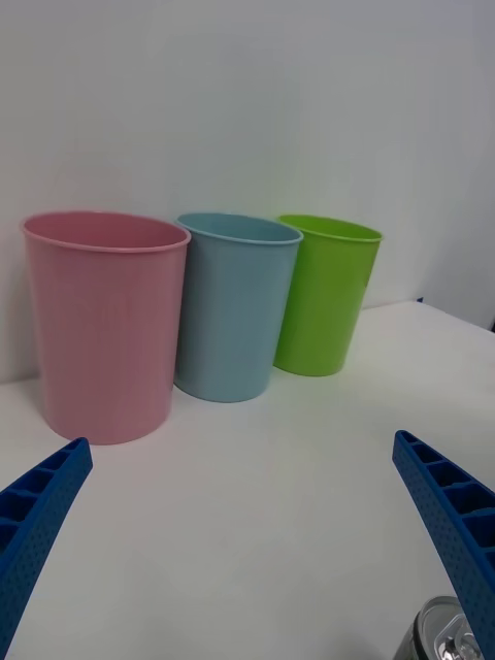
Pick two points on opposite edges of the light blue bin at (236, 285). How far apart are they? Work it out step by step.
Physical span ≈ 26.5 cm
Edges: (237, 400), (240, 216)
Span in pixels = √((240 − 237)² + (400 − 216)²) = 184 px
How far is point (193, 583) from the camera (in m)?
0.322
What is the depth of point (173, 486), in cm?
41.0
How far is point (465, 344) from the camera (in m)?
0.855
